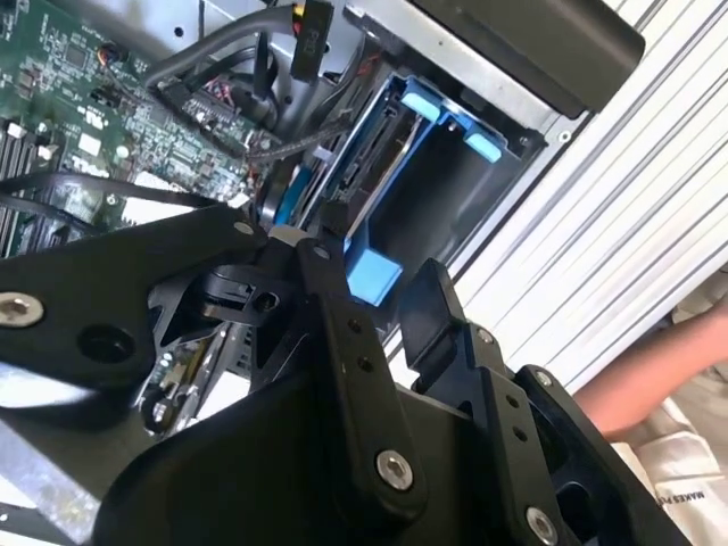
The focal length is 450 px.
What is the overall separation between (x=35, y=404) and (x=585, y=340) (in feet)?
1.541

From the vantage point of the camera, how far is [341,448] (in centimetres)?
6.5

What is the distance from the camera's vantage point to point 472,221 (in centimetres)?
21.9

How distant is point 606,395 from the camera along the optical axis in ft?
1.976

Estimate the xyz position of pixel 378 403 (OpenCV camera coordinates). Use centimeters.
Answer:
(0.3, 2.2, 7.4)

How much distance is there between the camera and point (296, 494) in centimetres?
6.2

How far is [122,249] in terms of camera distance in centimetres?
8.1

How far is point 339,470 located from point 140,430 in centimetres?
2.9

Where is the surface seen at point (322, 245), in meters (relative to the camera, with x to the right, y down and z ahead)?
(-0.011, -0.007, 0.121)

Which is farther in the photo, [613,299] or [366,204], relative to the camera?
[613,299]

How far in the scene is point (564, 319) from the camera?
42.9 cm

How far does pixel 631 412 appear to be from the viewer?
23.38 inches

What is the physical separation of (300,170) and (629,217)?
0.288m

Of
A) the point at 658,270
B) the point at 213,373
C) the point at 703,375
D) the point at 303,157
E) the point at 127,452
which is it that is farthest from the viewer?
the point at 703,375

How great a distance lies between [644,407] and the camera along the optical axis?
23.18 inches

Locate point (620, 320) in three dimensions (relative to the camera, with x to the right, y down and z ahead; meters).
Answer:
(0.250, 0.046, 0.432)

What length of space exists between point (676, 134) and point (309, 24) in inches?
13.07

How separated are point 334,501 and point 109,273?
51 millimetres

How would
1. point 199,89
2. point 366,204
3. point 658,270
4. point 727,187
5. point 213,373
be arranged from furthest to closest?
point 658,270 → point 727,187 → point 199,89 → point 213,373 → point 366,204

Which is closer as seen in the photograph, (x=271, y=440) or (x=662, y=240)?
(x=271, y=440)

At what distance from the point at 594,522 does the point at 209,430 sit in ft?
0.250

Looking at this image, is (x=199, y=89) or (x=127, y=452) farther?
(x=199, y=89)

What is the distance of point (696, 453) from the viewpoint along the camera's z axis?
553 millimetres
